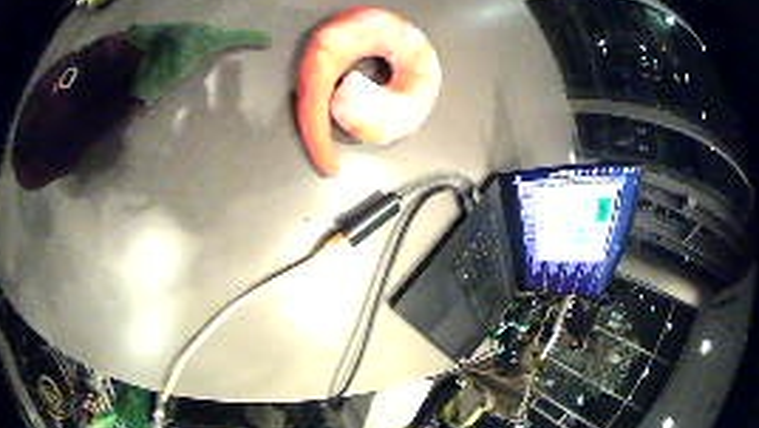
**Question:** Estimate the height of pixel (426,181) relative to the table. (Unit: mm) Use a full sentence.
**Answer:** Relative to the table, the height of pixel (426,181) is 0 millimetres.

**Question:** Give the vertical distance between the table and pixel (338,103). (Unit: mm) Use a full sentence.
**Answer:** Measured up from the table, pixel (338,103) is at 24 millimetres.

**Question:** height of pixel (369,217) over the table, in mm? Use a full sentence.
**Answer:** Relative to the table, the height of pixel (369,217) is 17 millimetres.

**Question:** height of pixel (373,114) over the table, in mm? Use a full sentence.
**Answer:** Measured up from the table, pixel (373,114) is at 36 millimetres.

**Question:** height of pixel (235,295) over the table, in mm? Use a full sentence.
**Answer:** Relative to the table, the height of pixel (235,295) is 0 millimetres.

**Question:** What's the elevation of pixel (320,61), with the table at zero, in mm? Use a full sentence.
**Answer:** Pixel (320,61) is 29 millimetres above the table.

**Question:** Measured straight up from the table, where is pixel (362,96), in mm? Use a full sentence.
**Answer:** Pixel (362,96) is 32 millimetres above the table.

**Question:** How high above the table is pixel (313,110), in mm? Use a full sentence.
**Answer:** Measured up from the table, pixel (313,110) is at 25 millimetres.

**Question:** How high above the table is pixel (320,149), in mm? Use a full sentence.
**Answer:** Relative to the table, the height of pixel (320,149) is 20 millimetres.

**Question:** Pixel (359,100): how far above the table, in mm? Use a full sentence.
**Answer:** Measured up from the table, pixel (359,100) is at 31 millimetres.

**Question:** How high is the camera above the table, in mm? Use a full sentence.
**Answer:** The lens's height over the table is 177 millimetres.

